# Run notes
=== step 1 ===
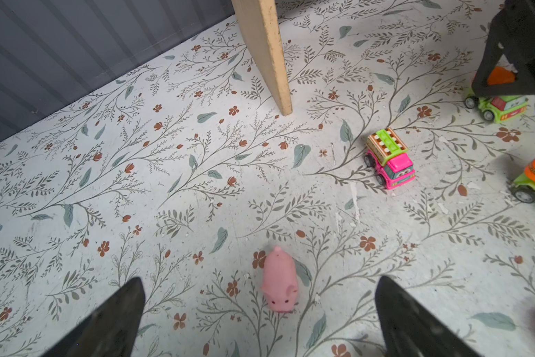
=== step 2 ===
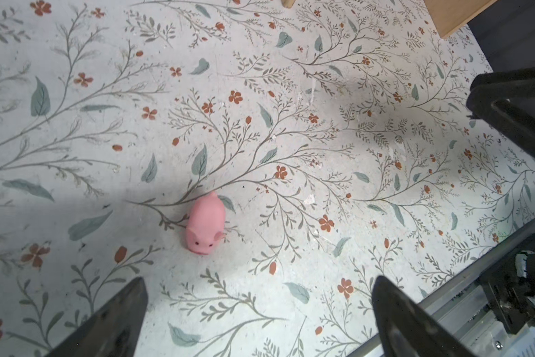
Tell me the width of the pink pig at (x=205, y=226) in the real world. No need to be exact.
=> approx. 3 cm
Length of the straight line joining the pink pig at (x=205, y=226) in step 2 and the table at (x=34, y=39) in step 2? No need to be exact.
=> approx. 22 cm
